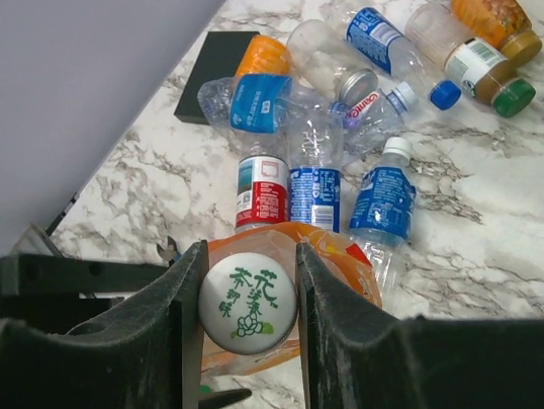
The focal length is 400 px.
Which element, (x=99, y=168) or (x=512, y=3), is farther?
(x=99, y=168)

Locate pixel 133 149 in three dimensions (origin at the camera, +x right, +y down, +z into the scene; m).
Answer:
(-0.235, -0.094, 0.671)

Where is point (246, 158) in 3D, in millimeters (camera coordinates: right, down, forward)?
(-32, -57, 494)

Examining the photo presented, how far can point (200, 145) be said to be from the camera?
614 mm

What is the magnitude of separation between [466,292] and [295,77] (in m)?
0.36

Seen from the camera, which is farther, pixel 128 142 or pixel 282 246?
pixel 128 142

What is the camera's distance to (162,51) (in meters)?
0.71

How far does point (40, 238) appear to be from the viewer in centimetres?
68.7

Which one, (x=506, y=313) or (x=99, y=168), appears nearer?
(x=506, y=313)

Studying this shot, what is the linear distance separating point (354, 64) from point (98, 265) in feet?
1.26

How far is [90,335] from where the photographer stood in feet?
0.22

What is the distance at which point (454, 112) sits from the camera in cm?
47.5

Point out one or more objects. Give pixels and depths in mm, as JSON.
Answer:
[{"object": "orange-labelled bottle", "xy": [342, 258], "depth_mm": 196}, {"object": "black flat box", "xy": [213, 66], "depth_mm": 623}, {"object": "marble table", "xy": [491, 238], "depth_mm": 415}]

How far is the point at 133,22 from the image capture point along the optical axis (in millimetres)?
652

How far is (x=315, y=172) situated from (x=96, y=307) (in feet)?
0.86

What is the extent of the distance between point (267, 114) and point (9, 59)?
38.1cm

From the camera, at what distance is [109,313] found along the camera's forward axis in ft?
0.28

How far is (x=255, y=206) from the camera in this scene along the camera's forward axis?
459mm
